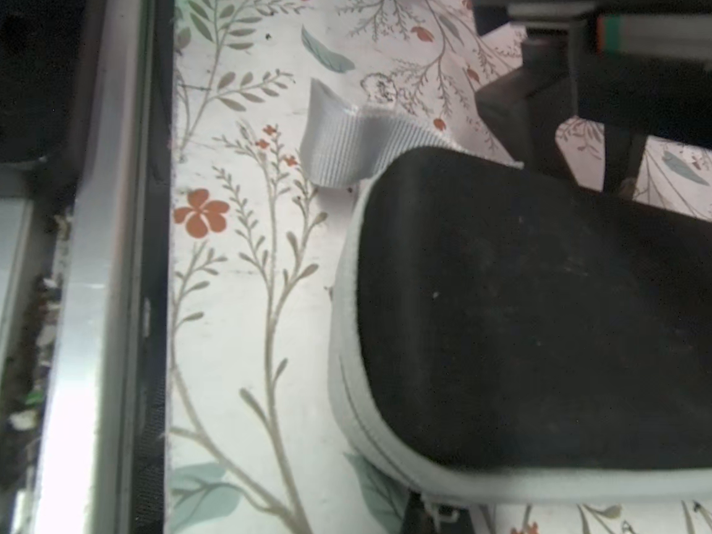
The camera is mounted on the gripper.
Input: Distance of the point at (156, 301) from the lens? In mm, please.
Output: Approximately 116 mm.
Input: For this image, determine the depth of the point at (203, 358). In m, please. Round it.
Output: Approximately 0.11 m.
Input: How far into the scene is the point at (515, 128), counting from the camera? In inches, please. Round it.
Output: Approximately 5 in.
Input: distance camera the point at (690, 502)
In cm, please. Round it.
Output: Approximately 11 cm.
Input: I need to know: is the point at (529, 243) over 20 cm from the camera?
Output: Nope.
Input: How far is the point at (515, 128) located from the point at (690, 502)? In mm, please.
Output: Approximately 126 mm.
